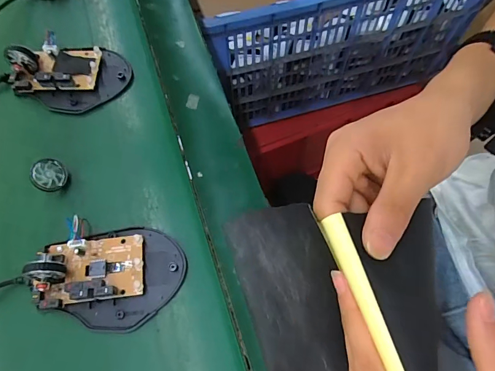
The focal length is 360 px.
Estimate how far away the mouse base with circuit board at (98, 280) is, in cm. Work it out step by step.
Edge pixels: (32, 300), (188, 267)
Real span ≈ 11.1 cm
Span in the image = √((188 - 32)² + (300 - 267)²) = 159 px
Distance from the camera = focal length · real span / span in the image = 360 · 11.1 / 159 = 25.1 cm
